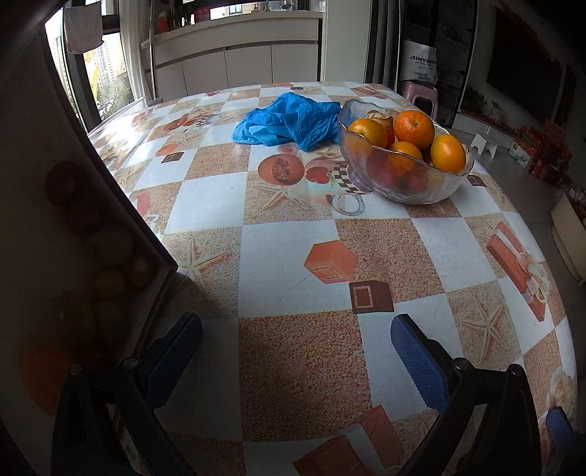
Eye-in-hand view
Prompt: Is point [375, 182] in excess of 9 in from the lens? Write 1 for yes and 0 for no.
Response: 0

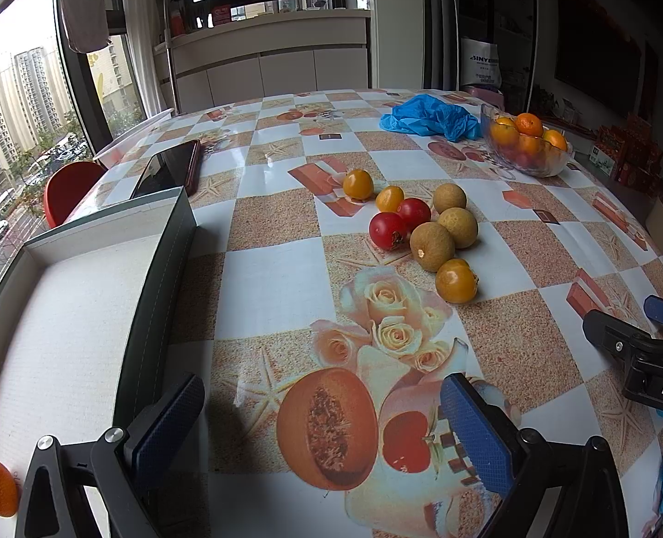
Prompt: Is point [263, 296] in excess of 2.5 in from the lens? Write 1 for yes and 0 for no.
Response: 1

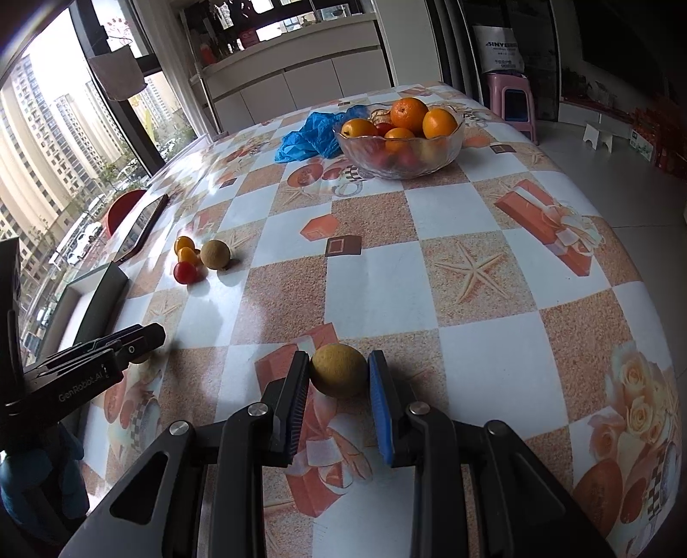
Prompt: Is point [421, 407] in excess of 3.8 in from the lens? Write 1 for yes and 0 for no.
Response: 0

